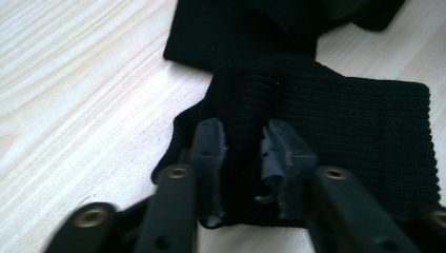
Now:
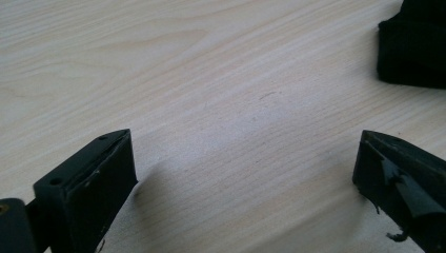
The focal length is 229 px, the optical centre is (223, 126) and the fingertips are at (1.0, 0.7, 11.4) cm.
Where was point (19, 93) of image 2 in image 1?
out of view
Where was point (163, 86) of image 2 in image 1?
out of view
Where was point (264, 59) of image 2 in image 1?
[77, 157]
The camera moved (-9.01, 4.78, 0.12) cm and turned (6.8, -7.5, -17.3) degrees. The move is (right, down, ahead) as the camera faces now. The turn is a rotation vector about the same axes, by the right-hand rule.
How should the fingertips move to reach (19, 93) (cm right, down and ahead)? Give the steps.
In image 1: out of view, so can't triangulate
Depth ≈ 12.9 cm
Right of the camera = (x − centre x) × depth ÷ focal length = (19 − 223) × 12.9 ÷ 229 = -11.5 cm
Down from the camera = (y − centre y) × depth ÷ focal length = (93 − 126) × 12.9 ÷ 229 = -1.9 cm
Offset = (right, down, depth) − fingertips = (-11.5, -1.9, 12.9) − (1.0, 0.7, 11.4) = (-12.5, -2.6, 1.5) cm
Between the fingers? no
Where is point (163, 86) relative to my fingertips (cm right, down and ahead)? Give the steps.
In image 1: out of view, so can't triangulate
Depth ≈ 12.5 cm
Right of the camera = (x − centre x) × depth ÷ focal length = (163 − 223) × 12.5 ÷ 229 = -3.3 cm
Down from the camera = (y − centre y) × depth ÷ focal length = (86 − 126) × 12.5 ÷ 229 = -2.2 cm
Offset = (right, down, depth) − fingertips = (-3.3, -2.2, 12.5) − (1.0, 0.7, 11.4) = (-4.3, -2.9, 1.1) cm
Between the fingers? no
